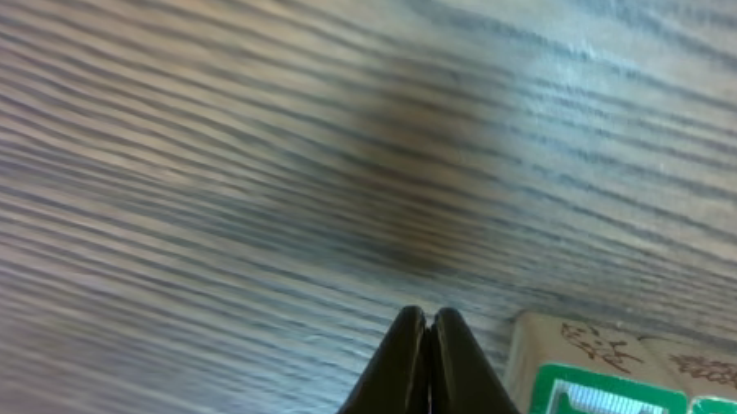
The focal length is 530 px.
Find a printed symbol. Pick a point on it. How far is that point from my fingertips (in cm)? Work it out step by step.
Where the fingertips would meet: at (425, 336), depth ≈ 9.5 cm
Printed symbol: at (582, 334), depth ≈ 12.1 cm
Forward = object depth - fingertip depth = 12.1 - 9.5 = 2.6 cm
Right of the fingertips ≈ 3.6 cm
Down from the fingertips ≈ 0.9 cm
Total distance = √(forward² + right² + down²) = √(2.6² + 3.6² + 0.9²) = 4.5 cm
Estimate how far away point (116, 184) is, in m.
0.135
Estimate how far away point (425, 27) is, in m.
0.131
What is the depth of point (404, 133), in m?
0.131
